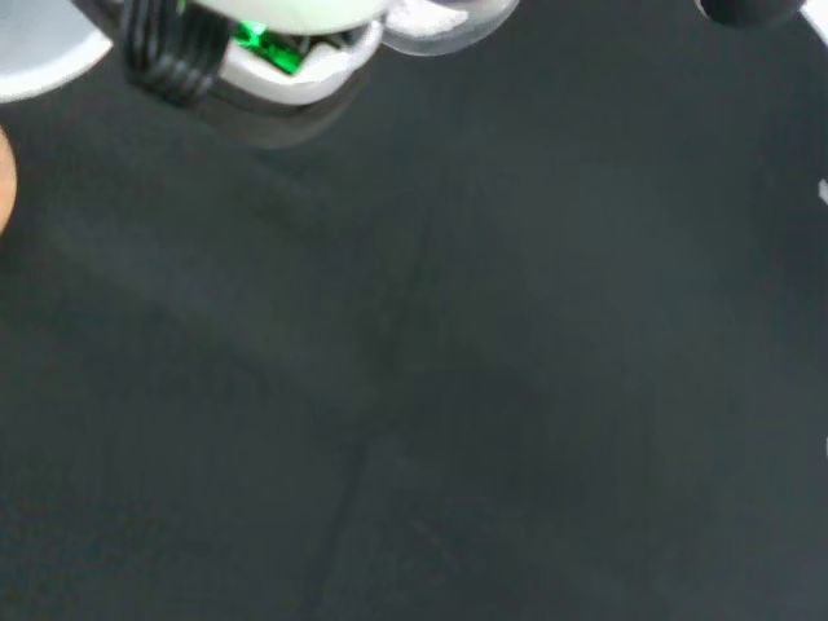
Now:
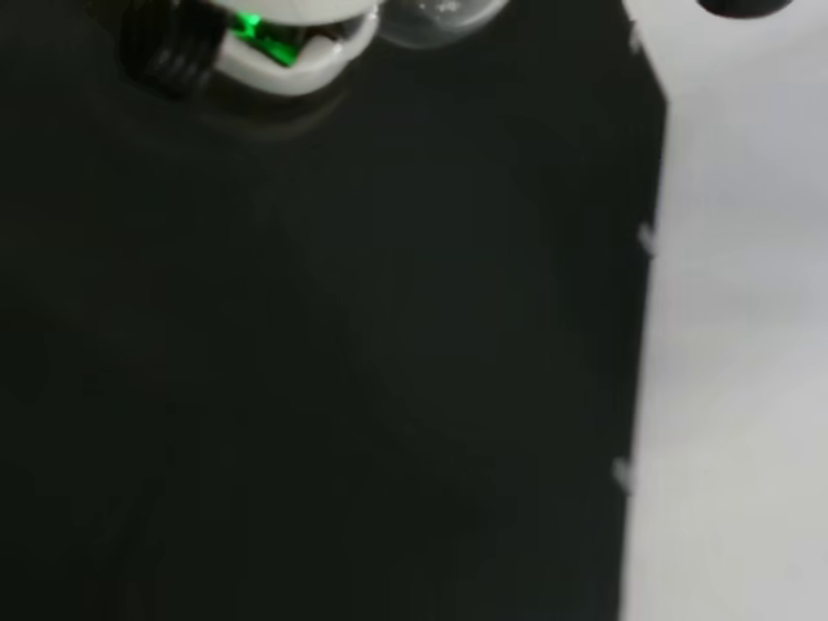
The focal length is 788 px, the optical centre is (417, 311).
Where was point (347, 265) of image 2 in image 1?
[498, 274]
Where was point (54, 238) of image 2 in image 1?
[233, 288]
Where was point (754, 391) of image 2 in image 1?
out of view
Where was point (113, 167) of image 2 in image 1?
[272, 219]
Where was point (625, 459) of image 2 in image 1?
out of view
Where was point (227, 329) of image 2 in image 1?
[393, 348]
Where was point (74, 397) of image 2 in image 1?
[269, 424]
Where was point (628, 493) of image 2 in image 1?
out of view
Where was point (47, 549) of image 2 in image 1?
[264, 560]
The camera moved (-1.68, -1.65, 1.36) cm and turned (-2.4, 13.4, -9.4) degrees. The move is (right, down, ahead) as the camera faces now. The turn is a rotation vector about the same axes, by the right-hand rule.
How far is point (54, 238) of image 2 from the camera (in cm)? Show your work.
In image 1: (233, 288)
Lens distortion: small
Without the rotation = (233, 288) rotated by (2.4, -13.4, 9.4) degrees = (33, 203)
Parallax in y = 203 - 238 = -35 px
Pixels from centre = 203 - 311 = -108 px
Depth = (focal length * move down - pixels from centre * move ahead) / parallax = (788 * (-1.65) - (-108) * 1.36) / (-35) = (-1300.2 - (-146.88)) / (-35) = -1153.32 / (-35) = 33.0 cm
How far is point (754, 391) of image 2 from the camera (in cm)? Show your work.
In image 1: out of view, so can't triangulate
Depth ~ 73.5 cm
